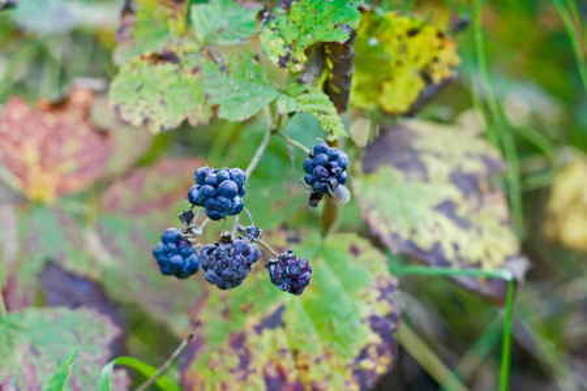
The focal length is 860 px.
Give the depth of the dark purple berry at (227, 262) relative to the camera. (Unit: inches)
8.1
which is nearer, the blackberry at (325, 171) or the point at (384, 30)
blackberry at (325, 171)
Is the unripe blackberry at (290, 273) more distant from the camera than 4in? Yes or no?
Yes
Looking at this photo, what's the depth of the point at (401, 97)? (Unit: inches)
11.1
